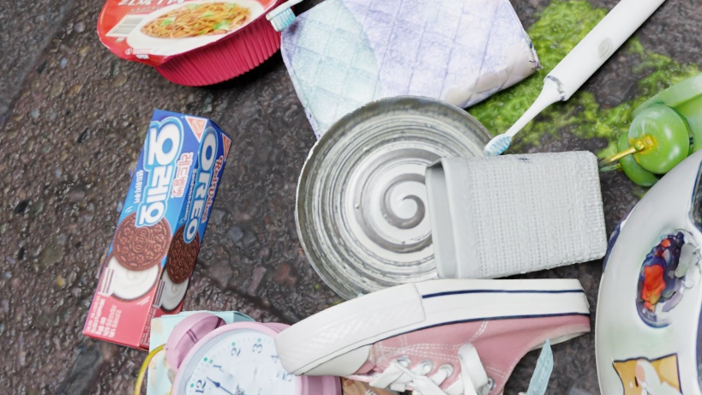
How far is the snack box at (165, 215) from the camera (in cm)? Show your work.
Opposite edges: (194, 116), (124, 344)
Real size ≈ 20.9 cm
Size in pixels = √((194 − 124)² + (344 − 116)²) = 239 px
Focal length ≈ 790 px
Distance = focal length × real size / size in pixels = 790 × 20.9 / 239 = 69.1 cm
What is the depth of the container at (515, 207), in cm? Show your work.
Opposite edges: (427, 209), (603, 209)
Real size ≈ 13.0 cm
Size in pixels = 603 − 427 = 176 px
Distance = focal length × real size / size in pixels = 790 × 13.0 / 176 = 58.4 cm
